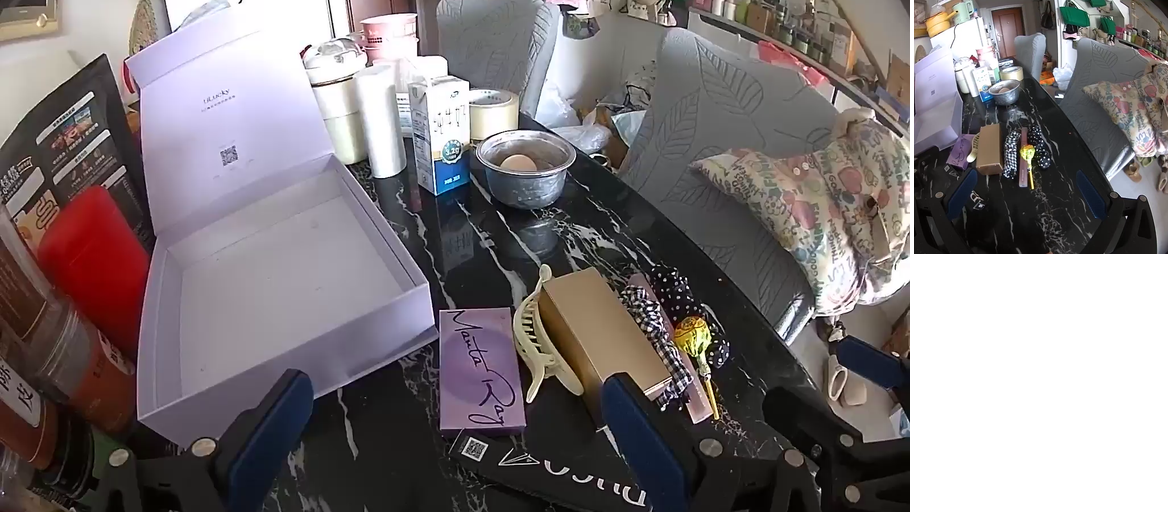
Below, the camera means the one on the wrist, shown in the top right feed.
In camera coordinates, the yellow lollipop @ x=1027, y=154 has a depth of 199 mm.
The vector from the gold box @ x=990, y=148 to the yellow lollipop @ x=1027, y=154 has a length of 69 mm.
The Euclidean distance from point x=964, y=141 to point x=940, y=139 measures 73 mm.
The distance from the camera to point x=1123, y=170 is 925 mm.
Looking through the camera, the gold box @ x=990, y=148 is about 200 mm away.
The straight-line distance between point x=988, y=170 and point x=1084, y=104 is 402 mm.
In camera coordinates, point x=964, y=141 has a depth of 239 mm.
